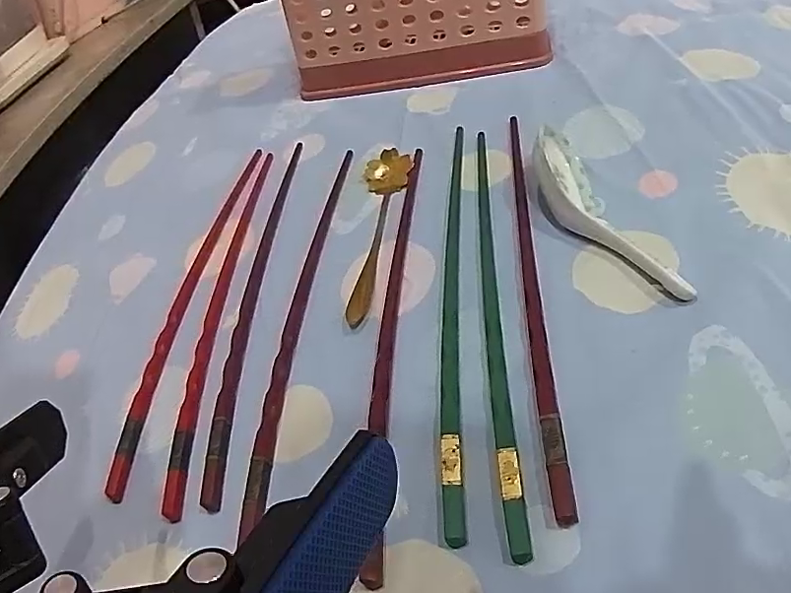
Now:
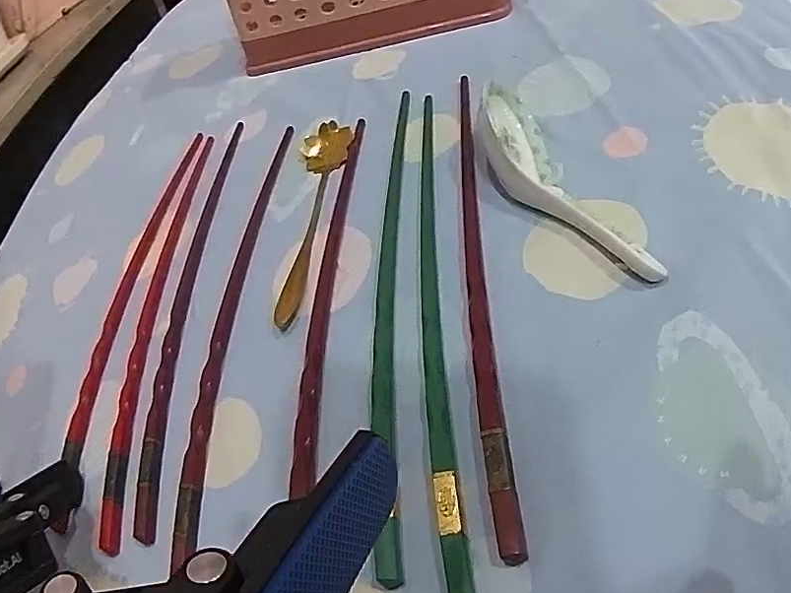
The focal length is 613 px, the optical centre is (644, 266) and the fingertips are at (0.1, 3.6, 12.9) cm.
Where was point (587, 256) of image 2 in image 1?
[628, 277]
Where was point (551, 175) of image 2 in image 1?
[595, 208]
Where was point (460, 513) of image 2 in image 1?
[520, 483]
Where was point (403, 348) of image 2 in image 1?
[467, 347]
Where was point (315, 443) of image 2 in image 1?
[385, 426]
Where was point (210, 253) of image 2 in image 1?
[276, 258]
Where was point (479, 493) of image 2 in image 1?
[535, 467]
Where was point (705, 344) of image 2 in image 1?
[728, 352]
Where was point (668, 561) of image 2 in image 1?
[695, 527]
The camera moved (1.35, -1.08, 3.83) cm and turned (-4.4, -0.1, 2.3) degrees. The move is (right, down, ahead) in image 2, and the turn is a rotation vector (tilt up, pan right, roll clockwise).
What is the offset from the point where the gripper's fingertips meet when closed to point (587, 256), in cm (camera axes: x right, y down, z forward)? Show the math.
Match in image 1: (628, 277)
Lens distortion: small
Corrected for the turn = (628, 277) rotated by (4.4, 0.1, -2.3) degrees = (629, 231)
Shift in x = 629 − 587 = 42 px
Pixels from centre = 629 − 644 = -15 px
Depth = (focal length × move right − pixels from centre × move ahead) / shift = (613 × 1.35 − (-15) × 3.83) / 42 = (827.55 − (-57.45)) / 42 = 885 / 42 = 21.1 cm
Right of the camera = (x − centre x) × depth / focal length = (587 − 644) × 21.1 / 613 = -2.0 cm
Down from the camera = (y − centre y) × depth / focal length = (256 − 266) × 21.1 / 613 = -0.3 cm
From the fingertips = (right, down, depth) − fingertips = (-2.0, -0.3, 21.1) − (0.1, 3.6, 12.9) = (-2.1, -3.9, 8.2) cm
Would closing now pinch that exact spot? no
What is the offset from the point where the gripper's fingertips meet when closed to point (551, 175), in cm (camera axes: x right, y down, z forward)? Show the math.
Match in image 1: (595, 208)
Lens distortion: small
Corrected for the turn = (595, 208) rotated by (4.4, 0.1, -2.3) degrees = (592, 162)
Shift in x = 592 − 551 = 41 px
Pixels from centre = 592 − 644 = -52 px
Depth = (focal length × move right − pixels from centre × move ahead) / shift = (613 × 1.35 − (-52) × 3.83) / 41 = (827.55 − (-199.16)) / 41 = 1026.71 / 41 = 25.0 cm
Right of the camera = (x − centre x) × depth / focal length = (551 − 644) × 25.0 / 613 = -3.8 cm
Down from the camera = (y − centre y) × depth / focal length = (175 − 266) × 25.0 / 613 = -3.7 cm
From the fingertips = (right, down, depth) − fingertips = (-3.8, -3.7, 25.0) − (0.1, 3.6, 12.9) = (-3.9, -7.3, 12.1) cm
Would closing now pinch that exact spot? no
